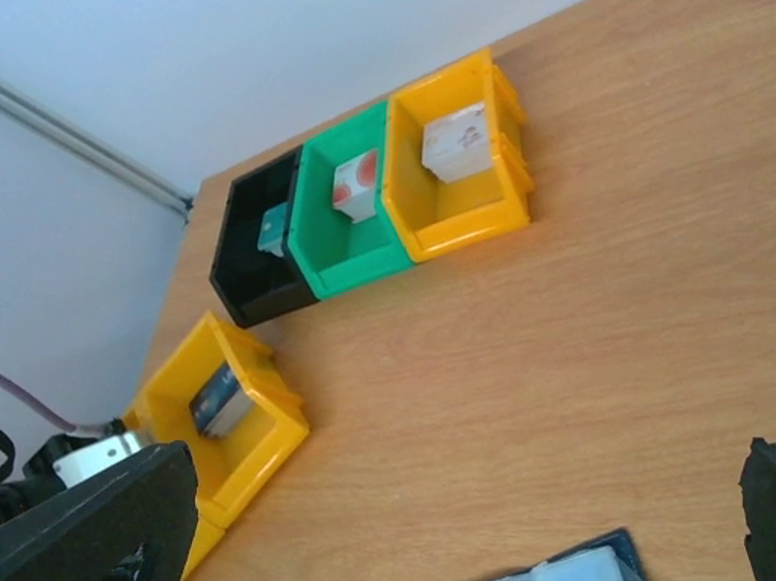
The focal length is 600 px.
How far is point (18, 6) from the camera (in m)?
0.676
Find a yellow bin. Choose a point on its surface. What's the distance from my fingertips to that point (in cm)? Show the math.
Where the fingertips would meet: pixel (466, 477), depth ~ 9.5 cm
Yellow bin: pixel (415, 203), depth ~ 56.9 cm
Ahead = object depth - fingertip depth = 56.9 - 9.5 = 47.4 cm
Right of the fingertips ~ -4.6 cm
Down from the fingertips ~ -9.4 cm
Total distance = sqrt(ahead**2 + right**2 + down**2) = sqrt(47.4**2 + (-4.6)**2 + (-9.4)**2) = 48.5 cm
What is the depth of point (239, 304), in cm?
65.6
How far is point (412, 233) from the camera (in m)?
0.542
